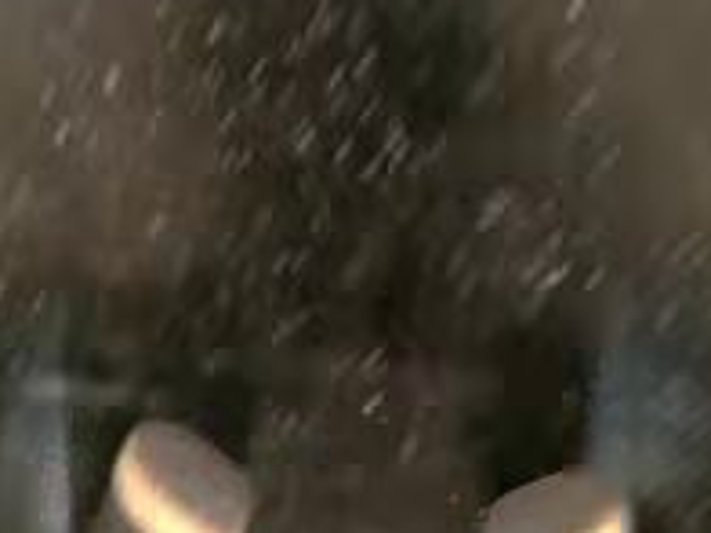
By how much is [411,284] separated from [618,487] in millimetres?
29

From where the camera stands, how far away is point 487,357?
11.2 centimetres

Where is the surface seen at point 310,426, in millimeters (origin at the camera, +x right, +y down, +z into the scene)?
(-4, 15, 112)

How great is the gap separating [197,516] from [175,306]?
0.066ft

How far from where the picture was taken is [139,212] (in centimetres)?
10.8

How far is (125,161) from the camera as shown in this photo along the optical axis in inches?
4.20

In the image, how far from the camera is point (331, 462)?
113mm

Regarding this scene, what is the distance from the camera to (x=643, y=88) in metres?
0.108

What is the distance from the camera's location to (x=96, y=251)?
0.354 feet

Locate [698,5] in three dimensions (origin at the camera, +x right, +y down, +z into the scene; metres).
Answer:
(0.031, -0.023, 0.106)

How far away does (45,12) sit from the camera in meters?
0.104

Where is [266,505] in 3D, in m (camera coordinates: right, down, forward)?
(-0.009, 0.023, 0.113)

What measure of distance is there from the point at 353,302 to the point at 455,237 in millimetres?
11

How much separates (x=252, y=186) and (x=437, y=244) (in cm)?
1.8

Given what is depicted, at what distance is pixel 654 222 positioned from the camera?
110 mm

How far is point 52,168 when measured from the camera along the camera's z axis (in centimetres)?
10.7
